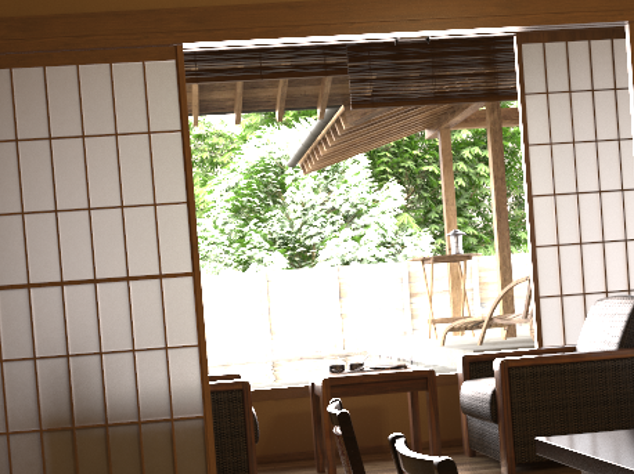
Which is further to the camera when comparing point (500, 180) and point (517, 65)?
point (500, 180)

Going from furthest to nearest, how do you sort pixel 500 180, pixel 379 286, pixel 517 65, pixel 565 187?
pixel 379 286, pixel 565 187, pixel 500 180, pixel 517 65

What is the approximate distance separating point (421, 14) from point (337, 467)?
2348 mm

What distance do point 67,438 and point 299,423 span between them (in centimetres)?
188

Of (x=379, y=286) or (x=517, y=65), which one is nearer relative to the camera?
(x=517, y=65)

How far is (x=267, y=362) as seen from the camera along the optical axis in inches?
464

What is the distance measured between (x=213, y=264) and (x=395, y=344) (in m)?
7.22

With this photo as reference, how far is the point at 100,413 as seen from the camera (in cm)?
780

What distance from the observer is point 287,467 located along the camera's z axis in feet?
20.8

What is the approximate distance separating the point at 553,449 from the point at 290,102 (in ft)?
17.1

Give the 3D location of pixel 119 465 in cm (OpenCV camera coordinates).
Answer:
(-126, 146, 775)

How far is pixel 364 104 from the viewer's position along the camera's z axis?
22.8 feet

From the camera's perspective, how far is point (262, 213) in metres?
17.5

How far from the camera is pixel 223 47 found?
6.80 metres

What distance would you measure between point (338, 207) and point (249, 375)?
9380mm

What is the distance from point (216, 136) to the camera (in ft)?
79.7

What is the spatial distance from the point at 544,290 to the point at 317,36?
7.42 meters

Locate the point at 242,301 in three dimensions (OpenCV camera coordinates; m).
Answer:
(-0.77, 0.68, 12.82)

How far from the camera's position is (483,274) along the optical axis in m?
13.1

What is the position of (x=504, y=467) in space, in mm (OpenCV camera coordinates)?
(857, 1054, 5531)

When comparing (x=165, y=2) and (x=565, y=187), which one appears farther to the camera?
(x=565, y=187)

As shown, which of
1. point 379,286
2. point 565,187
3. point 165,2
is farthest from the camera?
point 379,286

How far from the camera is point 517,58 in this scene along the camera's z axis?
701cm
